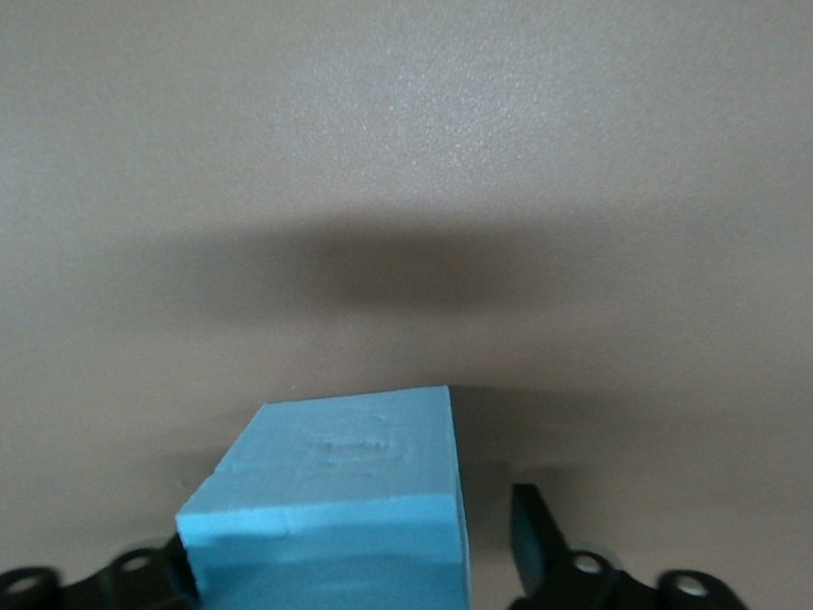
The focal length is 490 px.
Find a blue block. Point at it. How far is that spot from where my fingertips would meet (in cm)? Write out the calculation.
Where the fingertips would meet: at (379, 496), depth ≈ 16.4 cm
Blue block: at (332, 507), depth ≈ 10.0 cm
Ahead = object depth − fingertip depth = 10.0 − 16.4 = -6.4 cm
Right of the fingertips ≈ -0.6 cm
Down from the fingertips ≈ -2.2 cm
Distance = √(ahead² + right² + down²) = √((-6.4)² + (-0.6)² + (-2.2)²) = 6.8 cm
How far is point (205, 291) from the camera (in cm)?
15.1
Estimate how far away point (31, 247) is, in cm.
14.9
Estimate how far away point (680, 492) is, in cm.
16.3
